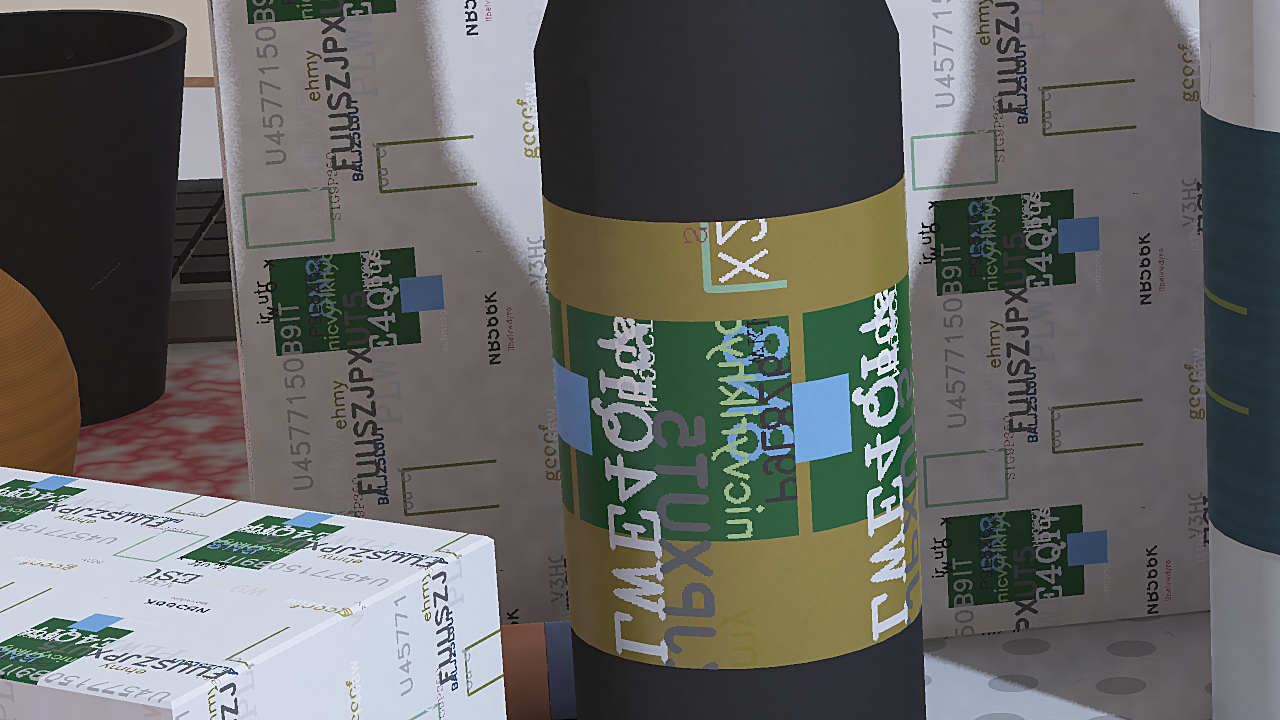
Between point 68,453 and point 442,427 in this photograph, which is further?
point 68,453

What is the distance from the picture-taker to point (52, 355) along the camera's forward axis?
2.668 feet

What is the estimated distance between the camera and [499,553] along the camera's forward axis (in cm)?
74.2

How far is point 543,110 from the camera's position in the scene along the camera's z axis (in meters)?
0.631

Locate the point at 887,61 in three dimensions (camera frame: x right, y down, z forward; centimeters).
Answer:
(4.0, -4.8, 62.6)

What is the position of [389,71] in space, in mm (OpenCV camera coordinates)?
(-46, -53, 716)

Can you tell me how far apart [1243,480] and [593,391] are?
12.2 cm

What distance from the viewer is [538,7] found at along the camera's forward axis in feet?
2.350

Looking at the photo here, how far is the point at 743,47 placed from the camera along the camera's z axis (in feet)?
1.999

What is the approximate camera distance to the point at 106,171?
92.1 cm

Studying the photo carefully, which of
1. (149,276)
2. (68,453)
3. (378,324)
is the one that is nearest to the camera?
(378,324)

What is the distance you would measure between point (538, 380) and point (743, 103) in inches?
5.39

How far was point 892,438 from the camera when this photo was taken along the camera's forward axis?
0.639 m

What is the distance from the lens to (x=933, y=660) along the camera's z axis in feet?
2.459

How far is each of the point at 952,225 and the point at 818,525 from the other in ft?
0.403

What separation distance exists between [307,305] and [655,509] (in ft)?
0.390

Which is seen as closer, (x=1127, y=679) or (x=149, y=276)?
(x=1127, y=679)

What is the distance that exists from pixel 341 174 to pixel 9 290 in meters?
0.124

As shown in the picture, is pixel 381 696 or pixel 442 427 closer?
pixel 381 696

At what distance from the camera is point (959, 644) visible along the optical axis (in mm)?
757

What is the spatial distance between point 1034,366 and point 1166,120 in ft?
0.175

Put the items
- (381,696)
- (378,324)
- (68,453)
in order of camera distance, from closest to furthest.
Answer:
(381,696), (378,324), (68,453)

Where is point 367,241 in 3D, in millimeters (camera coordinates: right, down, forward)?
(-51, -22, 723)
